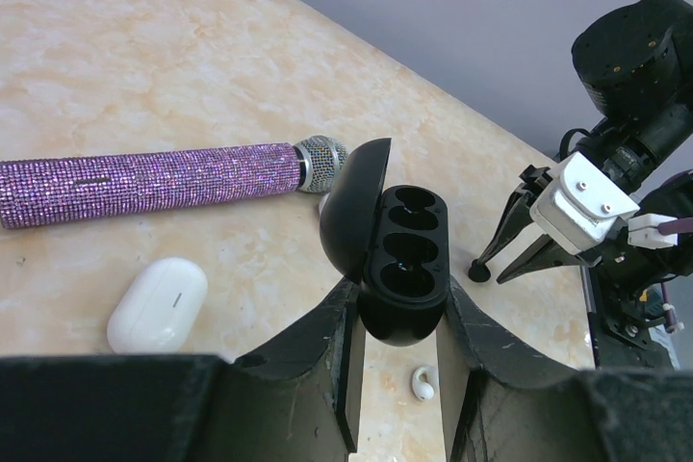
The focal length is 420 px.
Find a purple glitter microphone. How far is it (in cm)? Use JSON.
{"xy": [51, 192], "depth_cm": 23.2}
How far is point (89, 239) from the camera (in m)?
0.26
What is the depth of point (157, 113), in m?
0.35
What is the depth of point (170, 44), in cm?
41.9
